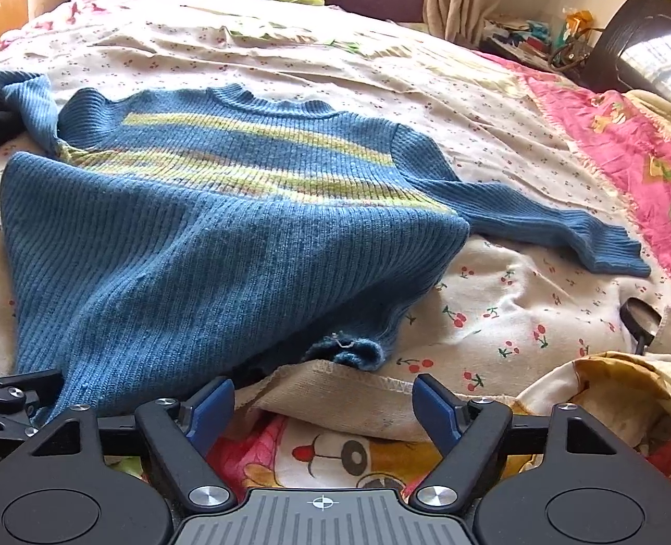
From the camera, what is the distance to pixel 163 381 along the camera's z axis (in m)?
0.152

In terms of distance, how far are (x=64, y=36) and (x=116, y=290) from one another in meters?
0.727

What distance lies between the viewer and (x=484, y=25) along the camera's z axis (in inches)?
64.63

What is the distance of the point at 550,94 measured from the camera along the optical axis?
77.1 centimetres

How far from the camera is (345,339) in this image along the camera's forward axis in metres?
0.175

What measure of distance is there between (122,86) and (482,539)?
575mm

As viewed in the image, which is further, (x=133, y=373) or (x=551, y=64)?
(x=551, y=64)

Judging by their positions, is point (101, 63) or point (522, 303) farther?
point (101, 63)

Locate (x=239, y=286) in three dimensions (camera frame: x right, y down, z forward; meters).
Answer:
(-0.045, 0.007, 0.178)

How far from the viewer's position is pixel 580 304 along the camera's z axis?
299 millimetres

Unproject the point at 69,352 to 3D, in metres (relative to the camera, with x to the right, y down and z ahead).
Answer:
(-0.130, 0.038, 0.155)

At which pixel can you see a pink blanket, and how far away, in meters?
(647, 163), 0.501 meters

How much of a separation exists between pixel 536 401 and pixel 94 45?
748 mm

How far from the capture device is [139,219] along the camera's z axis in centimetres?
20.8

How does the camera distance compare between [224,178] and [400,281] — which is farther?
[224,178]

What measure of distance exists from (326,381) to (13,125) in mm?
429

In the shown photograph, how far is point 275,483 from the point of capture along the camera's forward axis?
13.7 cm

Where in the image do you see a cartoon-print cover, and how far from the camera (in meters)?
(350, 455), 0.156 meters

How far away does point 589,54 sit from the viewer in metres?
1.171
